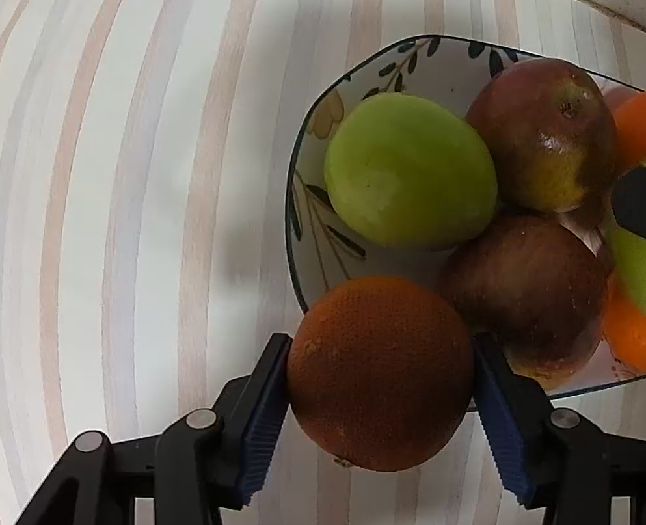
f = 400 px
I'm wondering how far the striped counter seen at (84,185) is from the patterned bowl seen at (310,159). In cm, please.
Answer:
11.2 cm
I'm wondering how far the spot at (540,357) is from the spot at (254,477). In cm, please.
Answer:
9.0 cm
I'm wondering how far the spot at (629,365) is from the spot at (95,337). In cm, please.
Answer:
25.0 cm
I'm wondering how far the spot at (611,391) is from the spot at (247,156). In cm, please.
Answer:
23.1 cm
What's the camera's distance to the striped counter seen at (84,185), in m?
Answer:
0.163 m
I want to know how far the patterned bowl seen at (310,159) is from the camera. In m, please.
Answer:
0.144 m
